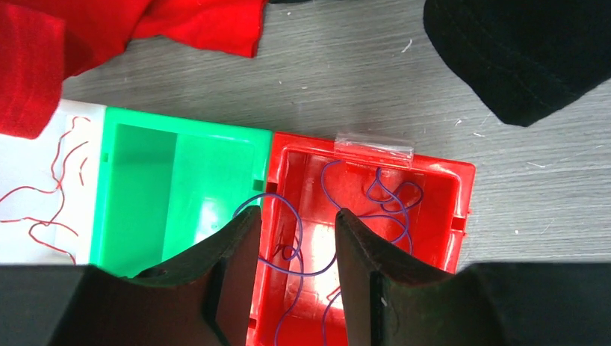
* **pixel column 391, row 31 behind pixel column 461, row 29 (depth):** 16.3 centimetres
* **pixel column 65, row 178 depth:** 31.7 centimetres
* **point-to-point distance pixel column 154, row 250–pixel column 64, row 160:** 13.4 centimetres
